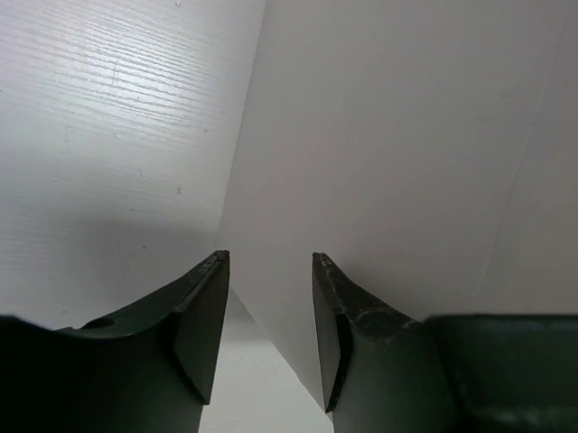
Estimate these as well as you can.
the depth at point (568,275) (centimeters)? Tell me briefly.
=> Point (568,275) lies at roughly 7.8 cm from the camera.
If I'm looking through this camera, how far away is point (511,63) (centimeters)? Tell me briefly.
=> Point (511,63) sits 9.5 cm from the camera.
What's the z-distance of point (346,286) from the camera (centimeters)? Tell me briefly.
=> Point (346,286) is at a depth of 10.2 cm.
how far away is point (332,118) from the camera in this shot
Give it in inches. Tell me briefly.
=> In camera coordinates, point (332,118) has a depth of 6.5 in.
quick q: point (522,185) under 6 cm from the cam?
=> No
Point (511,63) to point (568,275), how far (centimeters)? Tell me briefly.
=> The distance separating point (511,63) and point (568,275) is roughly 5.7 cm.
